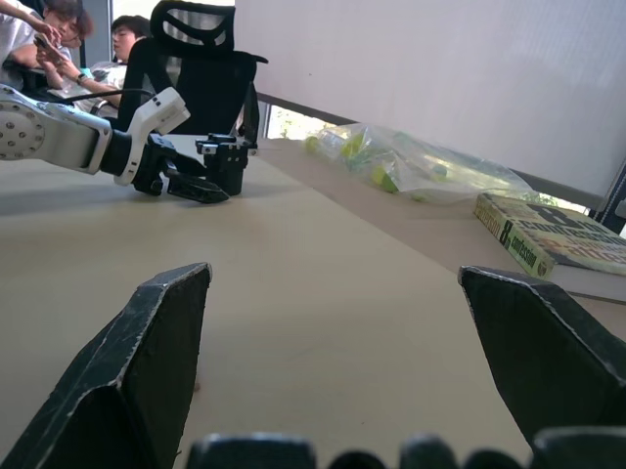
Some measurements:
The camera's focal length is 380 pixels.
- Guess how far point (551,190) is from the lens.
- about 33.7 inches
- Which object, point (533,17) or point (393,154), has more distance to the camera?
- point (533,17)
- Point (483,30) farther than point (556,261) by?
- about 21.5 inches
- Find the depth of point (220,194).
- about 17.9 inches
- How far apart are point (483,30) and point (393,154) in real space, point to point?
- about 20.9 inches
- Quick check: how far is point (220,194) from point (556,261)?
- about 14.7 inches
